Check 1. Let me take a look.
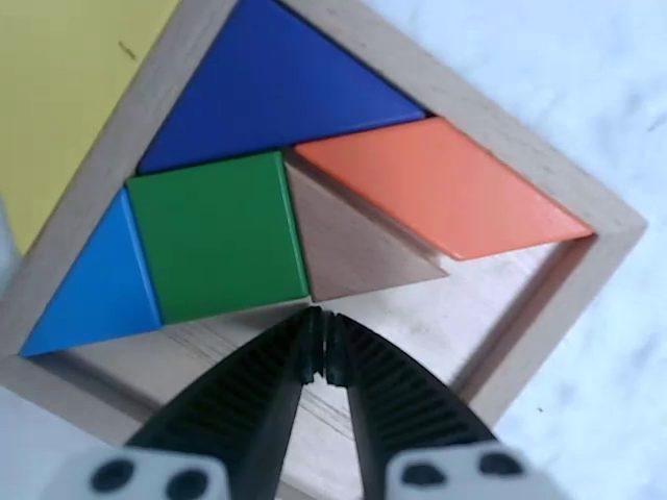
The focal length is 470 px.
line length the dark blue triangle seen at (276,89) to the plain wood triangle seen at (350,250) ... 4.1 cm.
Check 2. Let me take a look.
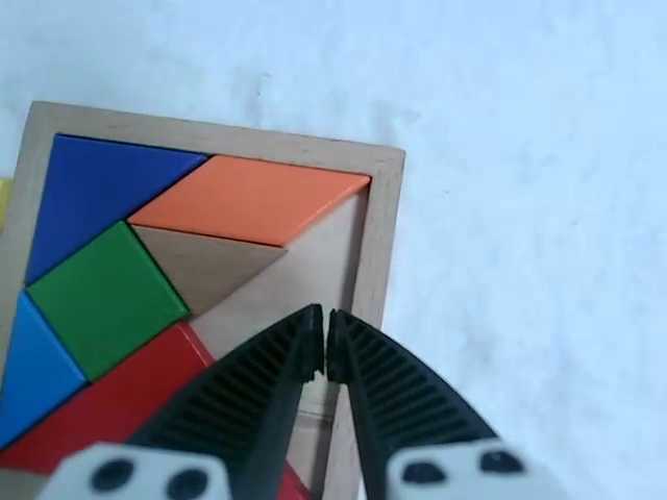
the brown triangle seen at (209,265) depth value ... 15.0 cm.
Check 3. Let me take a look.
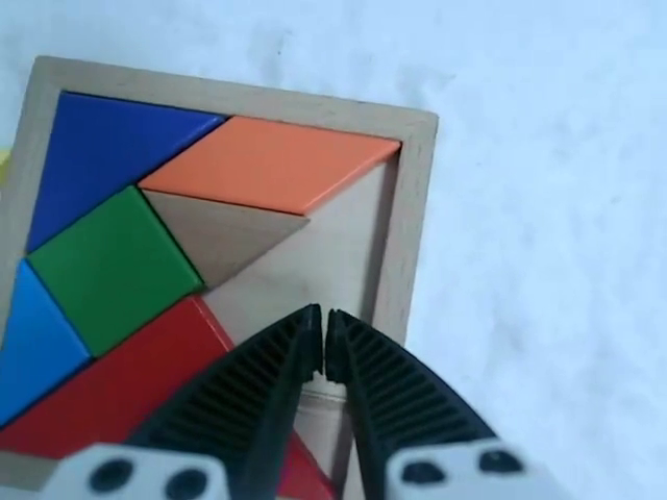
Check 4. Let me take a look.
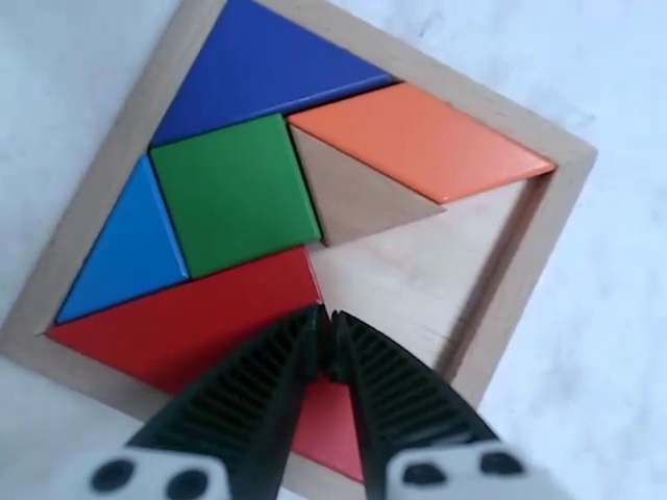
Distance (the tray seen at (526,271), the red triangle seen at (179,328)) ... 10.4 cm.
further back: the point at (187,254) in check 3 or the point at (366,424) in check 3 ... The point at (187,254) in check 3.
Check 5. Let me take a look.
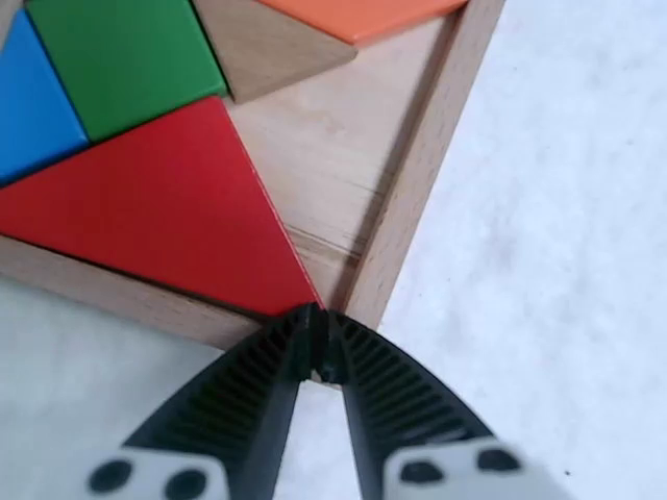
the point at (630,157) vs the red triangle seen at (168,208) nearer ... The red triangle seen at (168,208).
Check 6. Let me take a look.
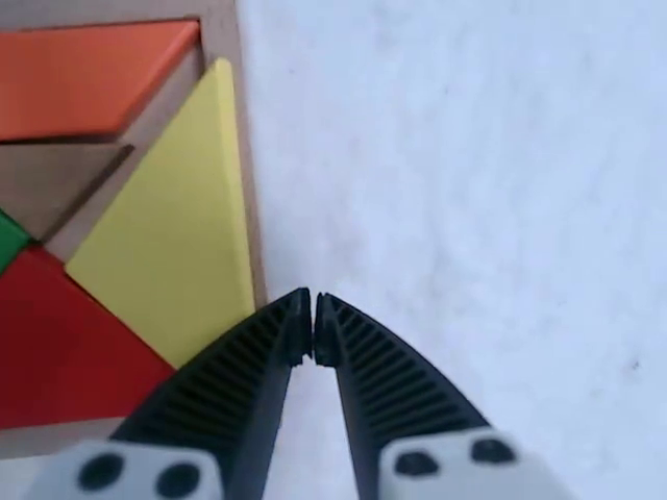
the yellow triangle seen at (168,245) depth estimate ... 13.3 cm.
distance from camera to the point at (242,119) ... 13.9 cm.
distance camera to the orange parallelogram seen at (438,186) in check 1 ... 11.3 cm.
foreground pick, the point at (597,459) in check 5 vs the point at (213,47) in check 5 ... The point at (213,47) in check 5.
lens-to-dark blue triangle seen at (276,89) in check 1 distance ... 10.7 cm.
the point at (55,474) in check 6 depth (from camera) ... 7.3 cm.
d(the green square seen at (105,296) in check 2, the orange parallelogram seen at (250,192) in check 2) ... 5.5 cm.
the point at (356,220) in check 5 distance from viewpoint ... 13.6 cm.
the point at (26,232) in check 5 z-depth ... 11.8 cm.
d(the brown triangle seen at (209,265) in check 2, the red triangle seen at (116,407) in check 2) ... 4.8 cm.
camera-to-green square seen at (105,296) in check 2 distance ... 14.7 cm.
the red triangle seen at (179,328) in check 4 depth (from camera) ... 13.4 cm.
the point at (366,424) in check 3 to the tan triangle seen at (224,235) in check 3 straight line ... 7.8 cm.
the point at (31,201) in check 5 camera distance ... 11.8 cm.
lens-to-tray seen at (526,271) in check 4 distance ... 14.3 cm.
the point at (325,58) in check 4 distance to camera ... 14.0 cm.
